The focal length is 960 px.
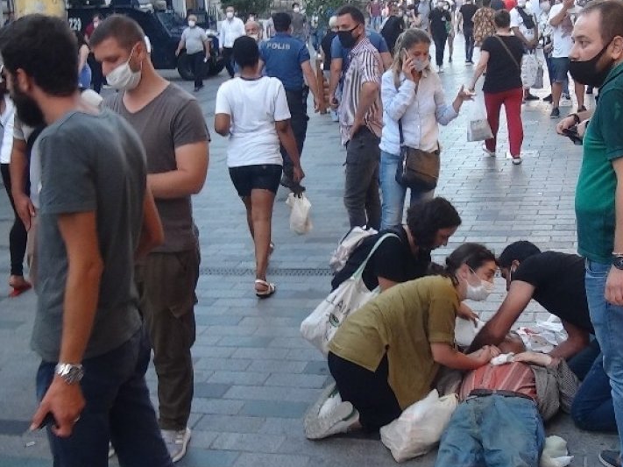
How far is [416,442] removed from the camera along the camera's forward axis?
3.85 metres

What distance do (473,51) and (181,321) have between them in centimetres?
2154

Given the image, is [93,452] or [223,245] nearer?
[93,452]

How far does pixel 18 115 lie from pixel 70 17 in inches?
934

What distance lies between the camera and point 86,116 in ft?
8.16

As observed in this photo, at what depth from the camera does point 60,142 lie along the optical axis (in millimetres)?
2403

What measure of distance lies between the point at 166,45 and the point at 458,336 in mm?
20772

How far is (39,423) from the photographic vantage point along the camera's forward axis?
249 cm

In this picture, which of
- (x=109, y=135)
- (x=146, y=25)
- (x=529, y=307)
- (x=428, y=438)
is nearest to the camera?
(x=109, y=135)

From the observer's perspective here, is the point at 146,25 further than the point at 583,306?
Yes

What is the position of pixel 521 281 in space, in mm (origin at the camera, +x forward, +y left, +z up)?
(4216, -930, -213)

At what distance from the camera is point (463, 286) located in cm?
413

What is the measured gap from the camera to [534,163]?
9.89 m

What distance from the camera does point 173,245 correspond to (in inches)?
149

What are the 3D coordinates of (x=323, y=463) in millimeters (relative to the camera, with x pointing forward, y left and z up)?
(3906, -51, -933)

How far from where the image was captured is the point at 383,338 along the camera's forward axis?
4.04 meters

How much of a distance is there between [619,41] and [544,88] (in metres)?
14.3

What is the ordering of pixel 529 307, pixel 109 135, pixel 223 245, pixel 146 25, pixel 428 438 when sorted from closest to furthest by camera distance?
pixel 109 135 < pixel 428 438 < pixel 529 307 < pixel 223 245 < pixel 146 25

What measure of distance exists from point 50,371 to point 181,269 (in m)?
1.24

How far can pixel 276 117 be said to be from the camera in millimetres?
5952

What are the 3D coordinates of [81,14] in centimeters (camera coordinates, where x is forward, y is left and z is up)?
(2512, 598, 569)

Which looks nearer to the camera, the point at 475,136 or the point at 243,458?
the point at 243,458

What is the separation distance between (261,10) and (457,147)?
25351mm
